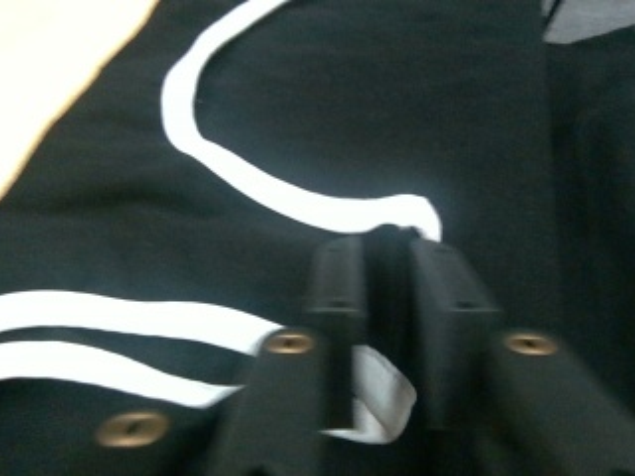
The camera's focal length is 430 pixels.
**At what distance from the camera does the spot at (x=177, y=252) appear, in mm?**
about 138 millimeters

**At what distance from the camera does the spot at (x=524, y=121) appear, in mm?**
about 150 millimeters

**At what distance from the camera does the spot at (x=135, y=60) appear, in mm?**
about 196 millimeters

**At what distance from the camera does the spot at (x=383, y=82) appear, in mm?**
about 171 millimeters

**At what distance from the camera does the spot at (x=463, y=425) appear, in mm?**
about 74 millimeters

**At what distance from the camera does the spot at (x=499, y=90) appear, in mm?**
about 160 millimeters

